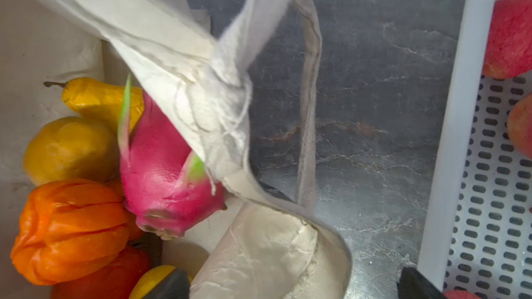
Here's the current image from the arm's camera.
If the small yellow fruit located at [71, 149] stays perfectly still, does the gripper have to move to the right to line up with it? Return a boolean. Answer: False
Should the gripper move right or left so that it ends up closer to the ribbed orange pumpkin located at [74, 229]? Answer: Left
Hey, if I nudge the gripper 2 in forward, are the fingertips going to end up past the small yellow fruit located at [71, 149]? Return a boolean. Answer: False
To get to the small yellow fruit located at [71, 149], does the ribbed orange pumpkin need to travel up or down in the frame? Answer: Up
